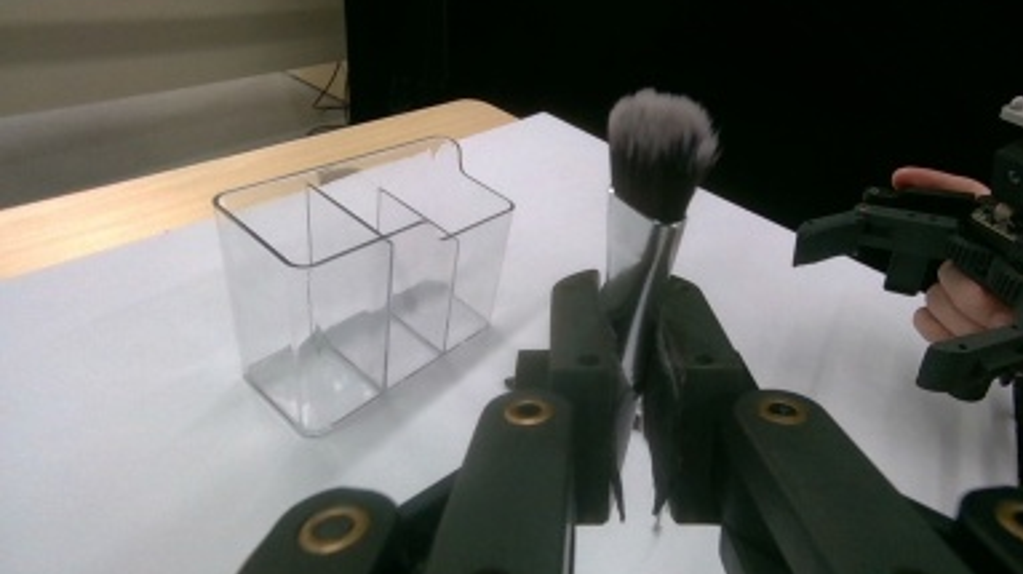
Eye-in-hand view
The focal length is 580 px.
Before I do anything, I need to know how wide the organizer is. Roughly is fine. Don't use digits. thirteen centimetres
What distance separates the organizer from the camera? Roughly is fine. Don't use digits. twenty-four centimetres
